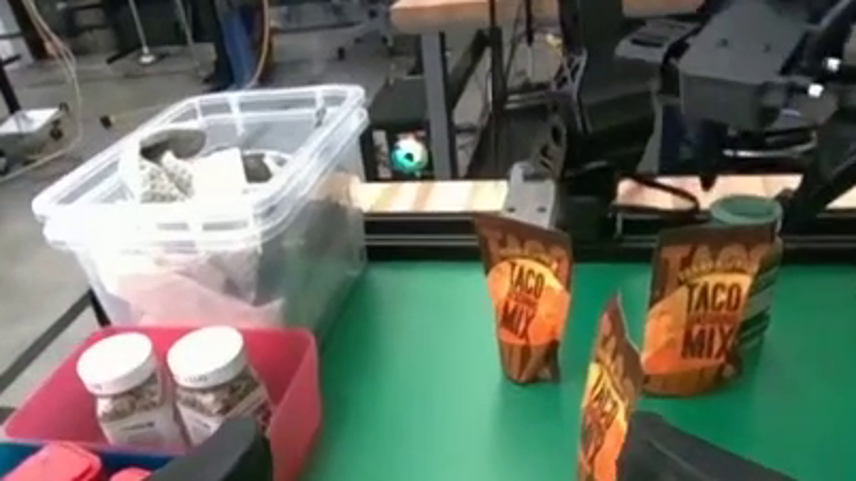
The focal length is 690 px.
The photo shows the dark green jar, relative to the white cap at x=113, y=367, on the right.
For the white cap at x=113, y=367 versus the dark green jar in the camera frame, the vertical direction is down.
